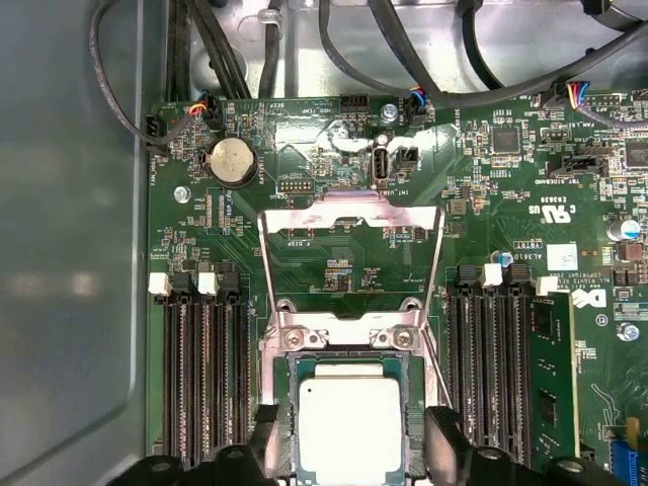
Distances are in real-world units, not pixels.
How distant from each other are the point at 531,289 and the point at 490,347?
0.030 m

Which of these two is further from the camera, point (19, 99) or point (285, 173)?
point (285, 173)

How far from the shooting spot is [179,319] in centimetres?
17.6

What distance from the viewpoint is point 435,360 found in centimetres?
17.2

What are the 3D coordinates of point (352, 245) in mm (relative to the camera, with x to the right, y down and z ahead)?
(13, -1, 178)

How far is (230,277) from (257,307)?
0.022 m

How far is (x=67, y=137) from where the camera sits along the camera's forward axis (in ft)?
0.437

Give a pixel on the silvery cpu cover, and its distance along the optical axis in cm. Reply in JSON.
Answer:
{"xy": [350, 216], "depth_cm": 17.9}

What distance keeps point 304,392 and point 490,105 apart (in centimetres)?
15.1

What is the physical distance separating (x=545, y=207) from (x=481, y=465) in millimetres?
123

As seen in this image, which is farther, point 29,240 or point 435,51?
point 435,51

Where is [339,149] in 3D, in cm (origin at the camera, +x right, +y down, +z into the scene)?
(0.7, -4.5, 18.1)

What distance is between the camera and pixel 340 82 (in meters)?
0.197

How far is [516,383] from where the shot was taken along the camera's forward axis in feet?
0.550

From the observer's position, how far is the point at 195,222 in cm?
18.2

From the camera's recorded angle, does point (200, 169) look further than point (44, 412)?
Yes

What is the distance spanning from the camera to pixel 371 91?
0.193 meters

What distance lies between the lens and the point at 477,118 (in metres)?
0.180
